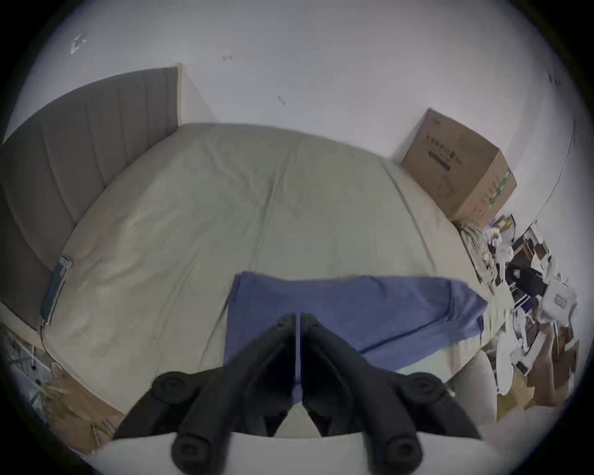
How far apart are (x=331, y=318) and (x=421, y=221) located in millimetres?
562

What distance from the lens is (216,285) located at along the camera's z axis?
258 mm

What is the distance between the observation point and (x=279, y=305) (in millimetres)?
259

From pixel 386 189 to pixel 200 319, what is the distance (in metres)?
0.743

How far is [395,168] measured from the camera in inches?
36.49

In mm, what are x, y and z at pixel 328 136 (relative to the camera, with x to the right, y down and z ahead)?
(189, -617, 942)

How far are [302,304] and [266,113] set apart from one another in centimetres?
98.2

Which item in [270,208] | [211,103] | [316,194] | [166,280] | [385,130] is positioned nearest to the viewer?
[166,280]

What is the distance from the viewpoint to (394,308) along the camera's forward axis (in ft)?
0.958

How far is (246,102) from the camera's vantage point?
2.443 feet

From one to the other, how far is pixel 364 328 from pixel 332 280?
0.343 ft

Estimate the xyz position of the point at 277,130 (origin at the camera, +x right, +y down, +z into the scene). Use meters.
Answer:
(-0.110, -0.591, 0.840)

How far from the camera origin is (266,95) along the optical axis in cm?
72.9

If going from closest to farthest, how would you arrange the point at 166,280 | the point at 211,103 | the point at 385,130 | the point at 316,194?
the point at 166,280 → the point at 316,194 → the point at 211,103 → the point at 385,130

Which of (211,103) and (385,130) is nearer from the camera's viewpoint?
(211,103)

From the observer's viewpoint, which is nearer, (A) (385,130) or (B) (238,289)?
(B) (238,289)

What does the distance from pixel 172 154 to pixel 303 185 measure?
49.8cm

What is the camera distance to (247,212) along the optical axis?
0.374 metres

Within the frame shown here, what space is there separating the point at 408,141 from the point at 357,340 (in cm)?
129.5

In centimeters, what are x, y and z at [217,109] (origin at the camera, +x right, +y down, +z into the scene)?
(-44.5, -72.1, 74.7)

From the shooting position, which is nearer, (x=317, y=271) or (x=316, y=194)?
(x=317, y=271)

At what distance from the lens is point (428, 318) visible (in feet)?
0.955

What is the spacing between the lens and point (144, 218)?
296 mm
